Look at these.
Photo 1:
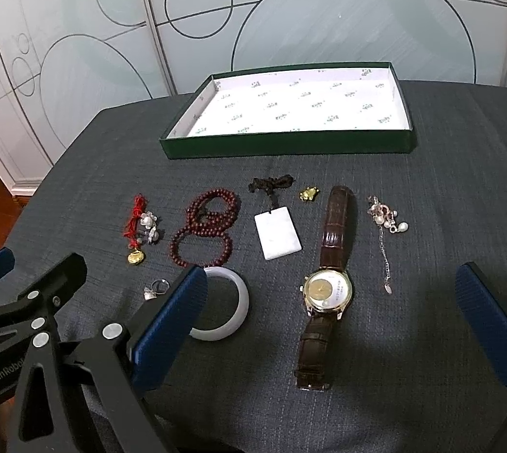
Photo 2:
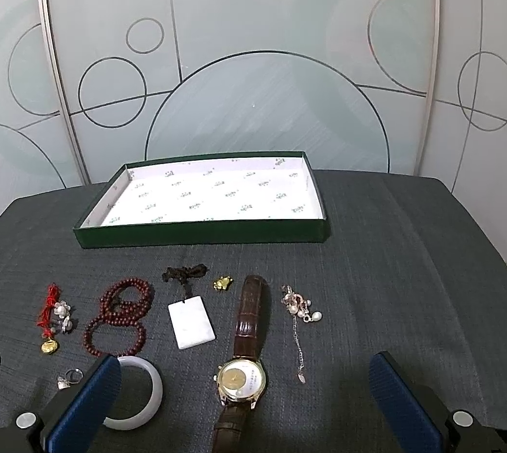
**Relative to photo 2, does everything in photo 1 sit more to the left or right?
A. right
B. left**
A

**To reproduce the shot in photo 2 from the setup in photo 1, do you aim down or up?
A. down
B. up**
B

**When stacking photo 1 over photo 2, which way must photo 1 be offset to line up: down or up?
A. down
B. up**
A

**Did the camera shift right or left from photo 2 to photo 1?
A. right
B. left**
B

